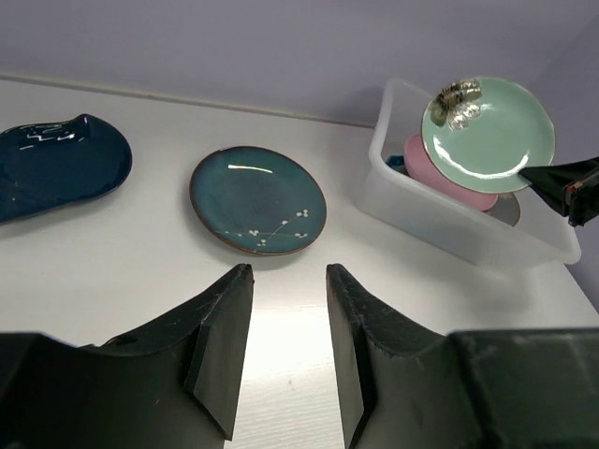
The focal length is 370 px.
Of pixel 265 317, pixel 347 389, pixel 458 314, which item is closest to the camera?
pixel 347 389

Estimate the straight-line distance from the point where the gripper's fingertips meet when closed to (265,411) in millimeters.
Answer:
323

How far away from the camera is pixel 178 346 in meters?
0.067

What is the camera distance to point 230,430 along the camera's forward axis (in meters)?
0.106

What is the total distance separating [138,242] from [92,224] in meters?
0.062

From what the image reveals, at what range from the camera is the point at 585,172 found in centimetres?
47.2

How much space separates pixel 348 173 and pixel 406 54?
0.264 meters

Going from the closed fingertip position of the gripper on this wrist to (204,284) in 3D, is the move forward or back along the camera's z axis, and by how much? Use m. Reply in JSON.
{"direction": "forward", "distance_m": 0.324}

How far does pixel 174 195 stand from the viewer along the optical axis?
1.764 feet

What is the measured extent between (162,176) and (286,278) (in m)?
0.242

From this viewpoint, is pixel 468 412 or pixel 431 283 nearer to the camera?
pixel 468 412

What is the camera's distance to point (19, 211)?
420 mm

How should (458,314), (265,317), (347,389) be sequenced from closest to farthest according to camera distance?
(347,389) → (265,317) → (458,314)

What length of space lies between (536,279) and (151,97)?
80.4 centimetres

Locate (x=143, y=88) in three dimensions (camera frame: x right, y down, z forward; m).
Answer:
(-0.281, -0.251, 0.643)

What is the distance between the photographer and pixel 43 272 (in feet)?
1.356

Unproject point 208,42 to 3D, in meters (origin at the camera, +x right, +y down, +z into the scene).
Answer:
(-0.156, -0.312, 0.605)

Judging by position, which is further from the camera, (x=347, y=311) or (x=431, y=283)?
(x=431, y=283)

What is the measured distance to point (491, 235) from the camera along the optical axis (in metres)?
0.585

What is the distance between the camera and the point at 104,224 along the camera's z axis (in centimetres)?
47.3

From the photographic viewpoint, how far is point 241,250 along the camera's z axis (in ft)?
1.626

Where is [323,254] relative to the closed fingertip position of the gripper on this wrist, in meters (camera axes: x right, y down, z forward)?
(0.039, 0.023, 0.419)

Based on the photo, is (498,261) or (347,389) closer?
(347,389)

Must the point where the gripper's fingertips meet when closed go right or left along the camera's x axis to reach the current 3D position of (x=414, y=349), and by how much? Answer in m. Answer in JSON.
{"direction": "right", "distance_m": 0.018}

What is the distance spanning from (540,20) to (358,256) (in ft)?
2.004

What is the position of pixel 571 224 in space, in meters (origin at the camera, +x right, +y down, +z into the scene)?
(0.366, -0.008, 0.492)

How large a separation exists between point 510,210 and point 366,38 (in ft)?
1.353
